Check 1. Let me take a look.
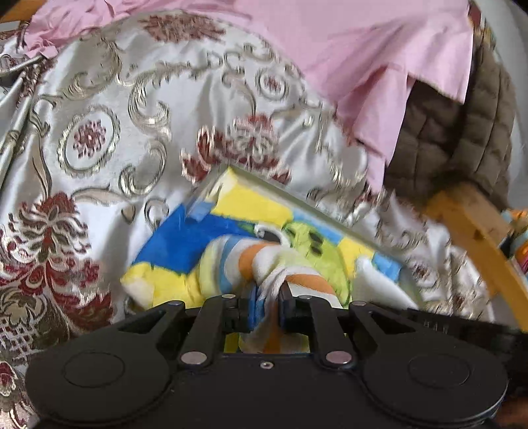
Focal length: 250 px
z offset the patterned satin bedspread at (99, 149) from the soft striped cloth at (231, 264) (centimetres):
3
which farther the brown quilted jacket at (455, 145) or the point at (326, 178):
brown quilted jacket at (455, 145)
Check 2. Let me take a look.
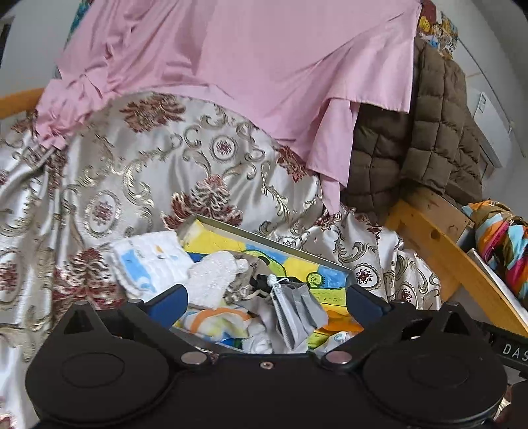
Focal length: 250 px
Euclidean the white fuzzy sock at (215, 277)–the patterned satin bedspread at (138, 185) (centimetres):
24
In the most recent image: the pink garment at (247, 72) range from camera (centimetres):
76
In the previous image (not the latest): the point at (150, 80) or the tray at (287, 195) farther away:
tray at (287, 195)
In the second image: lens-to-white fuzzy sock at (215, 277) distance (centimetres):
31
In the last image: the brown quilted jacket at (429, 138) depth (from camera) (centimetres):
53
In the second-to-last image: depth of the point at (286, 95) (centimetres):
37
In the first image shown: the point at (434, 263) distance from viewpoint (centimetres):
39
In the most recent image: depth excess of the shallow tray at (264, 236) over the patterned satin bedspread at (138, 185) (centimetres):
12
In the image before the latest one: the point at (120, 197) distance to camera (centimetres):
21
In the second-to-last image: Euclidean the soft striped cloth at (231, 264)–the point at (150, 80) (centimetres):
25
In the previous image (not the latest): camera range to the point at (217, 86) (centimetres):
30
